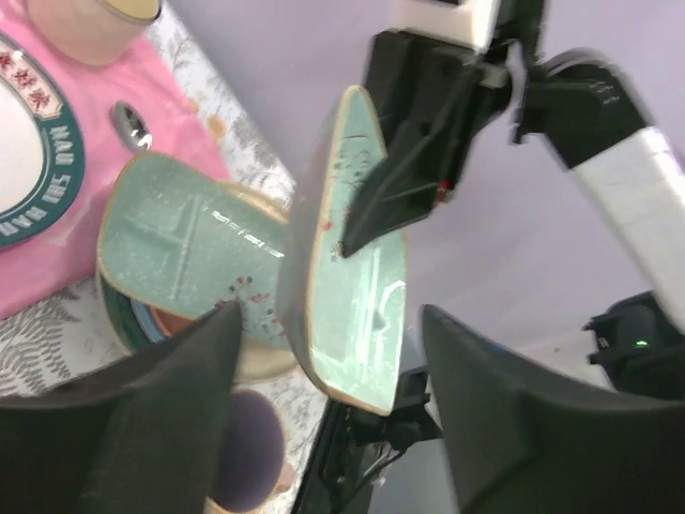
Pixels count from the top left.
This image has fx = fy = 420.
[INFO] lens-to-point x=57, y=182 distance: 34.6 cm
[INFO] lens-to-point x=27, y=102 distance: 35.0 cm
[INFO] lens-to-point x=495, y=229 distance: 67.5 cm
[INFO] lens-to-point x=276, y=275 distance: 42.5 cm
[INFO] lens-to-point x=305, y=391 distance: 54.4 cm
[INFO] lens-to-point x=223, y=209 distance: 39.2 cm
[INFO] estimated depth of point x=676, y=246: 31.4 cm
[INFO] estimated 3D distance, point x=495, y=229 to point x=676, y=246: 36.3 cm
